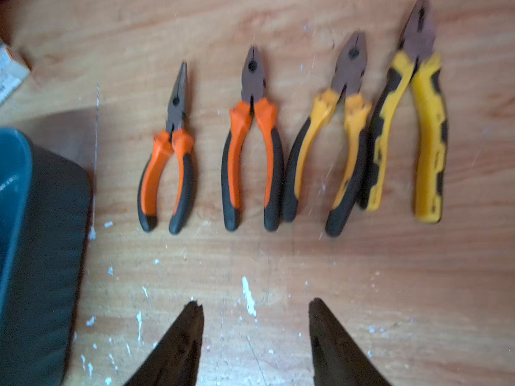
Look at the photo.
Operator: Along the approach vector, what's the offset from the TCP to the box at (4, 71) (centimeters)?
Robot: Something like 26.4 cm.
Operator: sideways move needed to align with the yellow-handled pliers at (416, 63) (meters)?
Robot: 0.129 m to the right to line up with the yellow-handled pliers at (416, 63).
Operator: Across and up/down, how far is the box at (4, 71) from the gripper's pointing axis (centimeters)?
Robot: The sideways and vertical offset from the gripper's axis to the box at (4, 71) is 34.4 cm to the left and 9.0 cm up.
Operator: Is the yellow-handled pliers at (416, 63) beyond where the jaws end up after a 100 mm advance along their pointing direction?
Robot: yes
